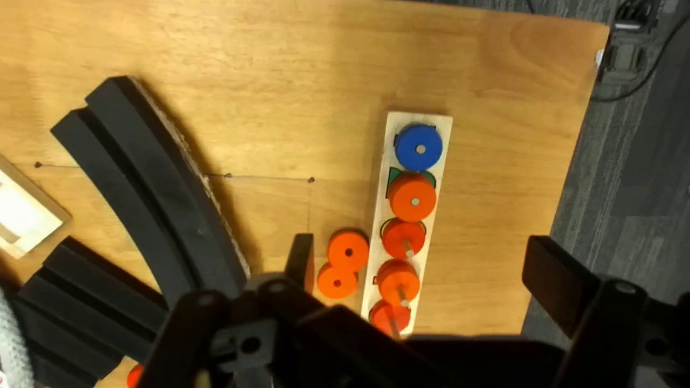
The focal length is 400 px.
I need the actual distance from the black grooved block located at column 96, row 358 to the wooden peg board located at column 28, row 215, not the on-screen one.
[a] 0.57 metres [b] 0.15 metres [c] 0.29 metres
[b] 0.15 metres
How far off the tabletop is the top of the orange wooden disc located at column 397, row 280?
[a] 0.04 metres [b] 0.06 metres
[a] 0.04 metres
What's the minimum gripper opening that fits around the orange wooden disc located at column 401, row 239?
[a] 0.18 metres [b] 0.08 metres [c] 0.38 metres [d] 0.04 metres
[d] 0.04 metres
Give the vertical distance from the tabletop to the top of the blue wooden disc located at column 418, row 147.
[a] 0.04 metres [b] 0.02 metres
[b] 0.02 metres
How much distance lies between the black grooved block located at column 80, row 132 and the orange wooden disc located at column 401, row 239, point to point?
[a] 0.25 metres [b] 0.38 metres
[a] 0.25 metres
